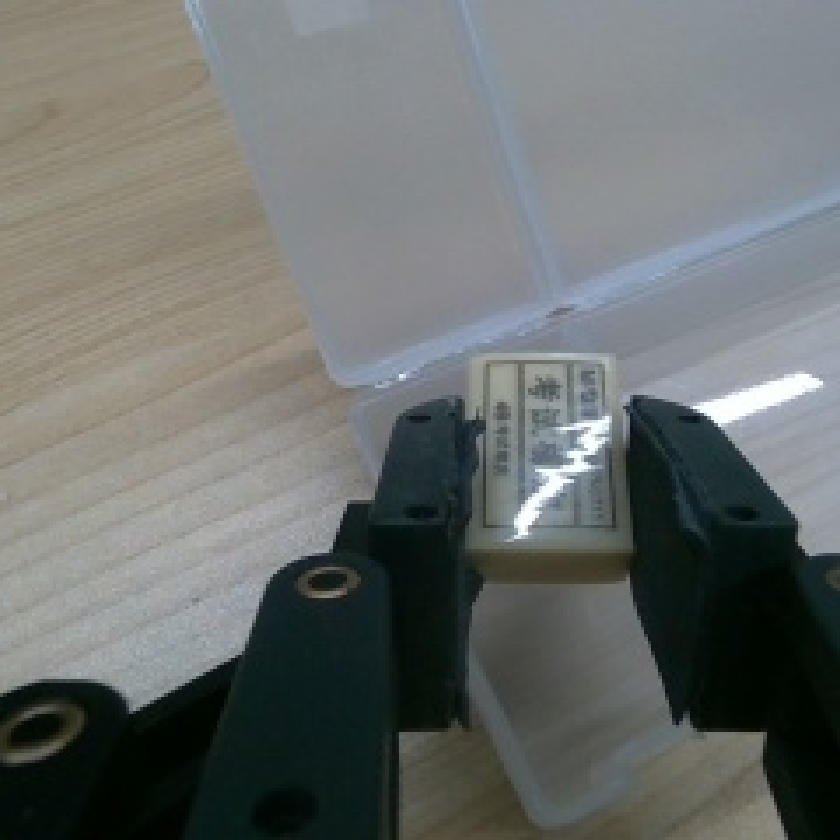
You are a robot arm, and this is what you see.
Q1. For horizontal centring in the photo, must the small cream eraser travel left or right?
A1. left

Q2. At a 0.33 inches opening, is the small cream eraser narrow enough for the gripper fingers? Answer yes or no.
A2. No

